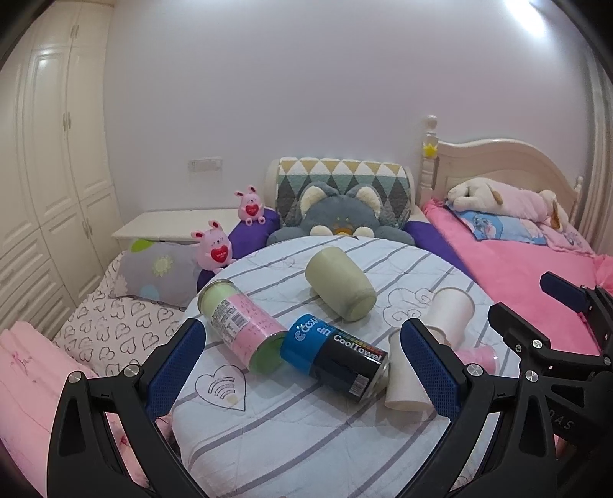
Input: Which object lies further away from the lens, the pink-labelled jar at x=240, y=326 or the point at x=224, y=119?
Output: The point at x=224, y=119.
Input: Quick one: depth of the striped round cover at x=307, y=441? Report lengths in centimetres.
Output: 18 centimetres.
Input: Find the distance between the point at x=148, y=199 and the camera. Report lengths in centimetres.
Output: 146 centimetres.
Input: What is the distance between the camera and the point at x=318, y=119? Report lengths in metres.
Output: 1.09 metres.
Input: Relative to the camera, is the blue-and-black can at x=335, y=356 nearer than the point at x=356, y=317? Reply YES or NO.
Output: YES.
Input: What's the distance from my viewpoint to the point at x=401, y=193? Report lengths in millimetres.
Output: 1050 millimetres.
